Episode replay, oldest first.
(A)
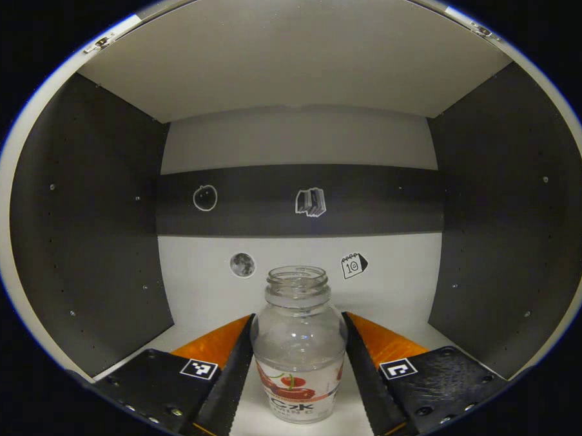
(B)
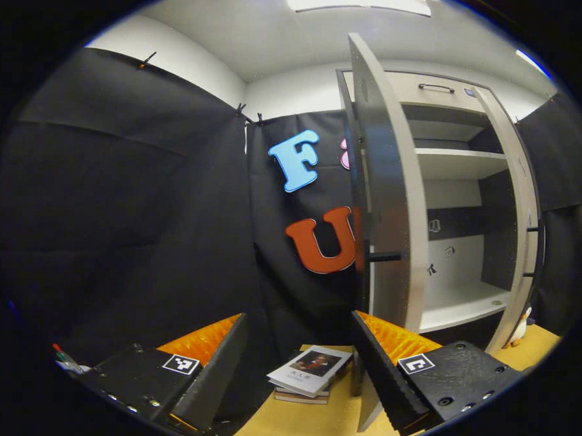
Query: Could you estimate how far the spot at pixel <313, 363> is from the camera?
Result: Roughly 52.6 centimetres.
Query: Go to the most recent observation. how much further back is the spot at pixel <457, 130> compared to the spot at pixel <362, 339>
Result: 31.3 centimetres behind.
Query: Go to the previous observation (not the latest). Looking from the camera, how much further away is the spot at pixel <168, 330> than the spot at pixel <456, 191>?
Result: Looks like 4.7 centimetres.
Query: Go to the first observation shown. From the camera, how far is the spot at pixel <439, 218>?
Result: Around 27.3 centimetres.
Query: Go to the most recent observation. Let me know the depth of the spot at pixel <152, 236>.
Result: It's roughly 54.2 centimetres from the lens.
